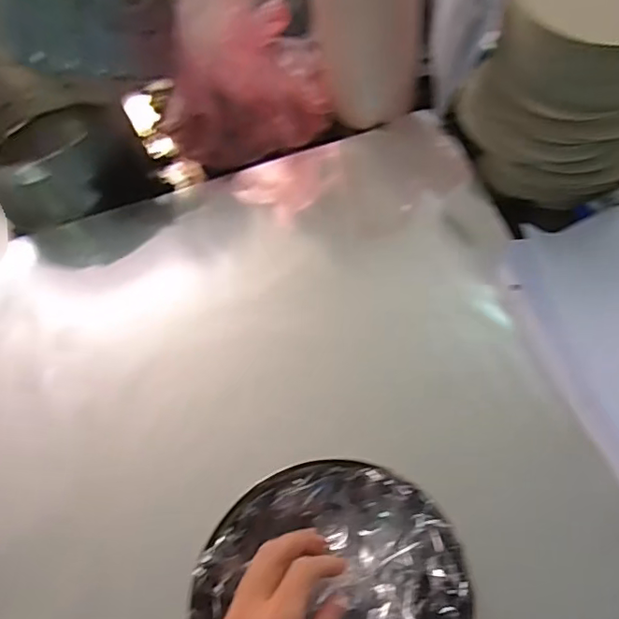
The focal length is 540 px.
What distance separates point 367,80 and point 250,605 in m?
0.518

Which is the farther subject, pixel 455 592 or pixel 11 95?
pixel 11 95

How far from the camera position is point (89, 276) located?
0.614 m

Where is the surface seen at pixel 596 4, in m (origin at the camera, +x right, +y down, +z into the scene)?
(0.235, -0.242, 0.455)

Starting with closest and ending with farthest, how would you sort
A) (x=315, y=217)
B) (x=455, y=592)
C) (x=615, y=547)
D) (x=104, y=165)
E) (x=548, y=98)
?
(x=455, y=592)
(x=548, y=98)
(x=615, y=547)
(x=104, y=165)
(x=315, y=217)

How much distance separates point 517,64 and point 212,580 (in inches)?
18.40

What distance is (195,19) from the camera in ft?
1.900

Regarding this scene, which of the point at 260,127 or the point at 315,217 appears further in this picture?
the point at 315,217

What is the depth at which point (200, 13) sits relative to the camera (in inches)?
22.64

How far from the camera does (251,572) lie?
313 millimetres

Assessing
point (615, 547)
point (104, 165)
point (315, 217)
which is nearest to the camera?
point (615, 547)

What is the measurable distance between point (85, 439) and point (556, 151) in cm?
47.5

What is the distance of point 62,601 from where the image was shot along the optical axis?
0.408 m

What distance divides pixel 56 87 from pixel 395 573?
24.09 inches

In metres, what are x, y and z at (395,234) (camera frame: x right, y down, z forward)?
(0.123, -0.097, 0.758)

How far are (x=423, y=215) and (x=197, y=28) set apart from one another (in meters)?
0.334

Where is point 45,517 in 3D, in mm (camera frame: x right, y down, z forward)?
(-204, 167, 435)

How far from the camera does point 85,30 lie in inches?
23.84

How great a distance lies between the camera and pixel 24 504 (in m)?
0.442

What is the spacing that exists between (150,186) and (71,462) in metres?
0.317

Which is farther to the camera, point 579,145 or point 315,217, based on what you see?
point 315,217

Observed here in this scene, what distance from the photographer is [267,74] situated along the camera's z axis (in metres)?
0.603

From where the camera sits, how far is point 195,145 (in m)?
0.625
